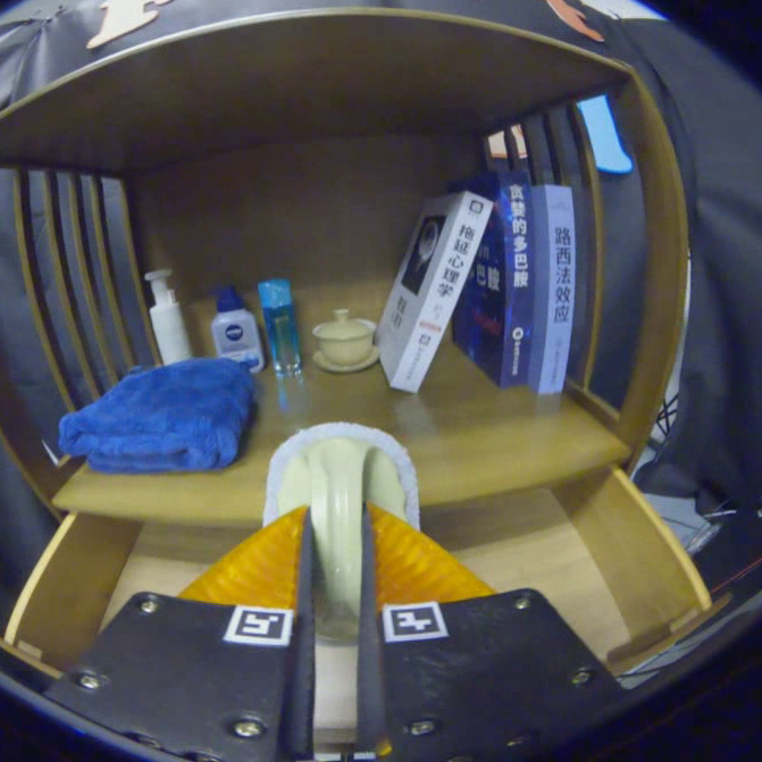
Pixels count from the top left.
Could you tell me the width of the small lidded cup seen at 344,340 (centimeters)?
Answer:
7.2
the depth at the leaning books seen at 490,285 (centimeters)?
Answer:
38.4
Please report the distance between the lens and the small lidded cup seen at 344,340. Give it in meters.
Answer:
0.441
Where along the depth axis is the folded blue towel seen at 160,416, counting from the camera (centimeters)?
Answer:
28.9
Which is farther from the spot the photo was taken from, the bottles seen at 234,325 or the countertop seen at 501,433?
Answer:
bottles
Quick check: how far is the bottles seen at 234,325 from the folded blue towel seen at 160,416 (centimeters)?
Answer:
21.1
